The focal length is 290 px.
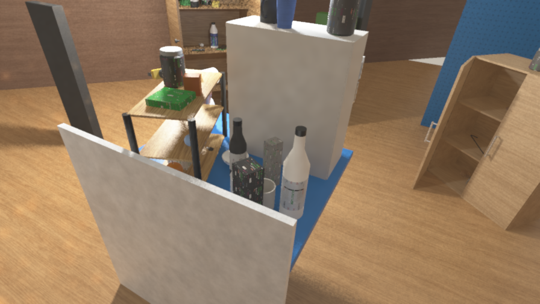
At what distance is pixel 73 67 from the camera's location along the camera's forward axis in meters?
1.94

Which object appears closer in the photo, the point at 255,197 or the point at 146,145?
the point at 255,197

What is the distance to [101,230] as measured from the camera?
113.3 cm

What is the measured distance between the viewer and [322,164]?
3.424 feet

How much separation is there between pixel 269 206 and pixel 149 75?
40.14 inches

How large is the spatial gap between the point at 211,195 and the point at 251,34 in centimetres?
54.7

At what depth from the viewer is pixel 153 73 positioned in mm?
1422

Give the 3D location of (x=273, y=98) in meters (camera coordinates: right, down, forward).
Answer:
(0.014, -0.185, 1.007)

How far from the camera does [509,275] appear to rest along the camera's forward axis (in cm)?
147.5

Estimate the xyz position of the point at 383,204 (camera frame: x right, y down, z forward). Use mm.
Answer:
(730, 337, 1874)

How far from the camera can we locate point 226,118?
1.24 m

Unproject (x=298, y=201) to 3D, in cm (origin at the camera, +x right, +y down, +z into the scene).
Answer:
(8.2, 14.4, 85.3)

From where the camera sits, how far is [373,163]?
225.9 centimetres

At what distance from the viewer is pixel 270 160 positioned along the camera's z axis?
0.94m

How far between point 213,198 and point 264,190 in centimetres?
29.3

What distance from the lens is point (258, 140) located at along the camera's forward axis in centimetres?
113.2

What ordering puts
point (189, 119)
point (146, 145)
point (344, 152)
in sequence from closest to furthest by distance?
point (189, 119)
point (146, 145)
point (344, 152)

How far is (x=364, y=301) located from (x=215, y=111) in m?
1.08

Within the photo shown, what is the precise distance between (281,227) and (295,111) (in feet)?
1.59

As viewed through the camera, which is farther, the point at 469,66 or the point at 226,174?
the point at 469,66

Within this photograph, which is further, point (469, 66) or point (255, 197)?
point (469, 66)

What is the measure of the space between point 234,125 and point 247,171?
0.23 m

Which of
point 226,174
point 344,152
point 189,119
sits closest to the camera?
point 189,119
